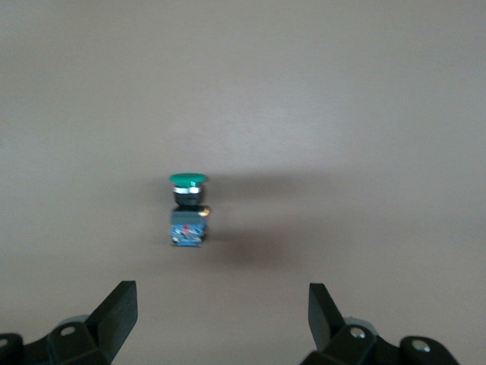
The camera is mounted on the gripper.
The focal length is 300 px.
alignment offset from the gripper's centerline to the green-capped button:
left by 5.4 cm, up by 4.5 cm
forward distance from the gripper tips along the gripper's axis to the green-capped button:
16.1 cm
